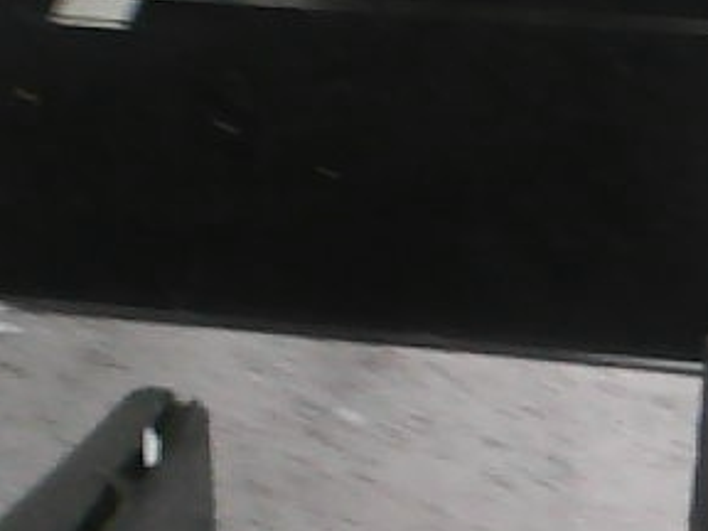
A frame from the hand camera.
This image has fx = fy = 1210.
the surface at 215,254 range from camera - 0.294 m.
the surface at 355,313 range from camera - 0.284 m.
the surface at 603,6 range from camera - 0.316 m.
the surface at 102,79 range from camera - 0.321 m.
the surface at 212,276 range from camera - 0.292 m.
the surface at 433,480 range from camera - 0.270 m.
